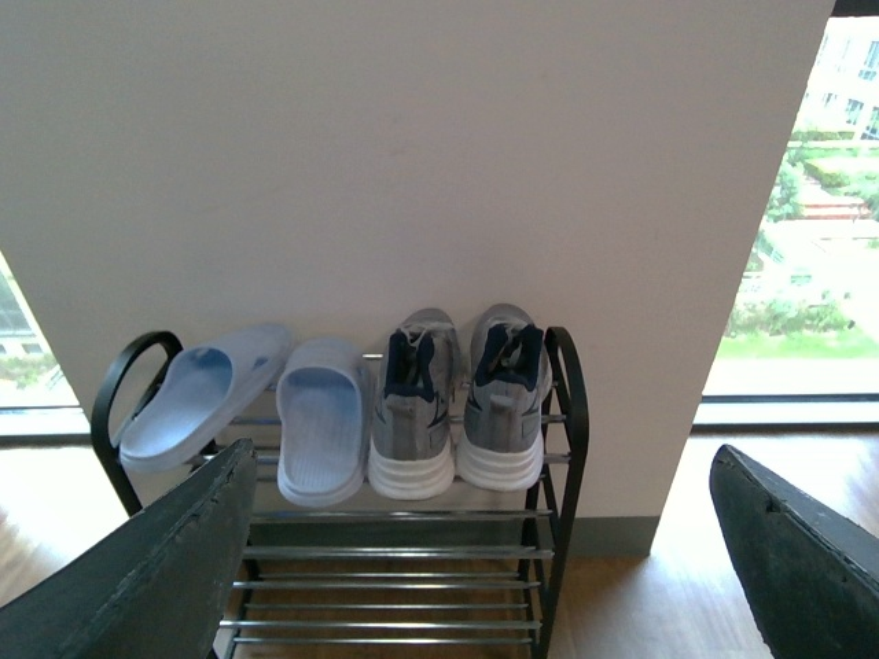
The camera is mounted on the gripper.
> After a 0.1 meters push forward along its pointing axis, is the end effector still shy of the racked sneaker located at (501, 440)?
A: No
B: Yes
B
> how much do we shift the wrist sideways to center the fingers on the racked sneaker located at (501, 440)
A: right 0.047 meters
B: left 0.047 meters
A
